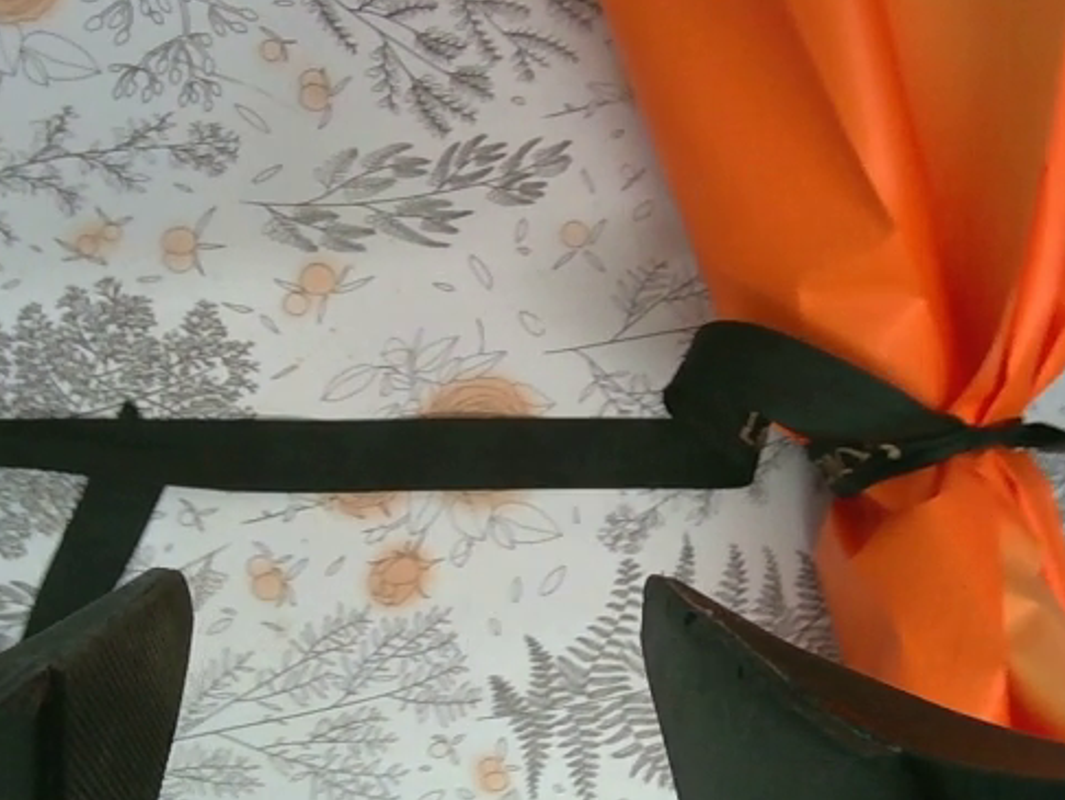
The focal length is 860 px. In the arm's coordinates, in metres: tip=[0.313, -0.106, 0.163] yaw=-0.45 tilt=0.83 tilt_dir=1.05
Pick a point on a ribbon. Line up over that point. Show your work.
Ribbon: at (373, 450)
Spot straight below the gripper: (381, 519)
Offset right in the image ~ -0.002 m
Offset up in the image ~ 0.023 m
Image right, in the arm's axes = (cos(yaw), sin(yaw)) = (cos(-0.45), sin(-0.45)) = (0.900, -0.435)
Image up, in the arm's axes = (-sin(yaw), cos(yaw)) = (0.435, 0.900)
Move = offset right * image right + offset up * image up = -0.002 * (0.900, -0.435) + 0.023 * (0.435, 0.900) = (0.008, 0.022) m
New position = tip + move = (0.313, -0.106) + (0.008, 0.022) = (0.321, -0.084) m
Length of the move = sqrt(0.008**2 + 0.022**2) = 0.023 m
Lined up before the move (within 0.02 m)? 0.023 >= 0.02, so no
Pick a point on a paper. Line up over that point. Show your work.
Paper: at (897, 174)
Spot straight below the gripper: (381, 519)
Offset right in the image ~ 0.129 m
Offset up in the image ~ 0.094 m
Image right, in the arm's axes = (cos(yaw), sin(yaw)) = (cos(-0.45), sin(-0.45)) = (0.900, -0.435)
Image up, in the arm's axes = (-sin(yaw), cos(yaw)) = (0.435, 0.900)
Move = offset right * image right + offset up * image up = 0.129 * (0.900, -0.435) + 0.094 * (0.435, 0.900) = (0.157, 0.028) m
New position = tip + move = (0.313, -0.106) + (0.157, 0.028) = (0.470, -0.078) m
Length of the move = sqrt(0.157**2 + 0.028**2) = 0.159 m
Lined up before the move (within 0.02 m)? 0.159 >= 0.02, so no
